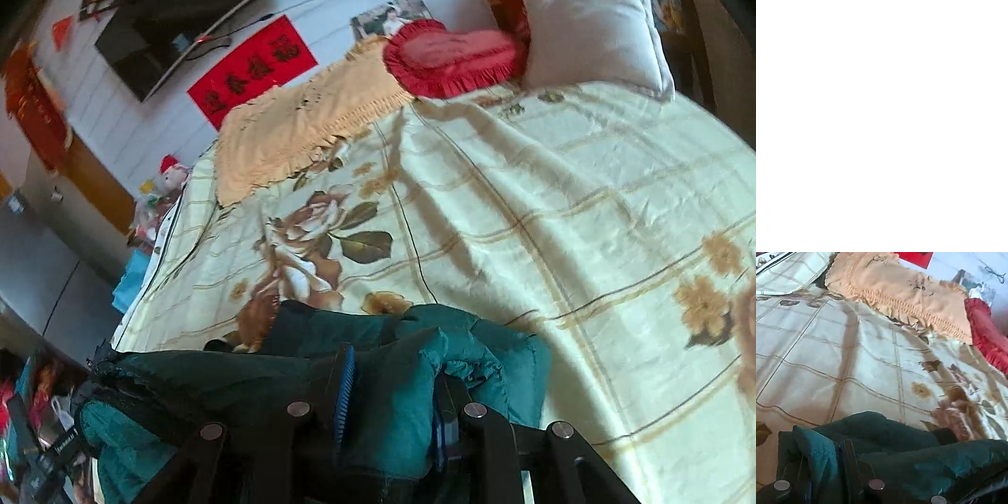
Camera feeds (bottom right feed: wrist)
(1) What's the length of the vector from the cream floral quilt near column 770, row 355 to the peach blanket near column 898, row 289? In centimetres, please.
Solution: 62.2 cm
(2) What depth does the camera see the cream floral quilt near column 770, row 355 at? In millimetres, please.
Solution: 295 mm
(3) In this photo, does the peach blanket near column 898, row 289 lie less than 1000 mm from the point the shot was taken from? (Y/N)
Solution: Y
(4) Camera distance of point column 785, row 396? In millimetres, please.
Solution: 247 mm
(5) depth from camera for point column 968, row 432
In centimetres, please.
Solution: 34.8 cm
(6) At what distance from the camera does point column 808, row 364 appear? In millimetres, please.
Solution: 311 mm
